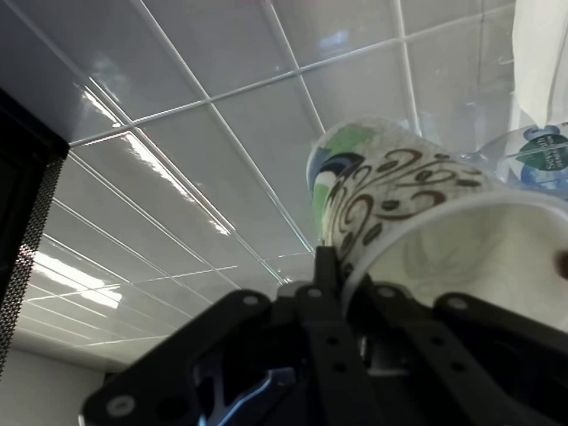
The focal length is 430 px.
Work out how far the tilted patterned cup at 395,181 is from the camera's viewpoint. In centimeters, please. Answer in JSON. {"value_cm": 15.9}
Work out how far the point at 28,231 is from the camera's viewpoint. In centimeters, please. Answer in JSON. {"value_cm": 46.6}
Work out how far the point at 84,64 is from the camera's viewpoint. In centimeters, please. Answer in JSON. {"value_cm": 42.8}
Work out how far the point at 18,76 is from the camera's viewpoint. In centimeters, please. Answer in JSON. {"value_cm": 43.6}
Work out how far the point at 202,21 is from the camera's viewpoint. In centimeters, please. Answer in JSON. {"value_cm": 39.3}
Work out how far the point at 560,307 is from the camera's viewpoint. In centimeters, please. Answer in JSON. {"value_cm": 17.2}
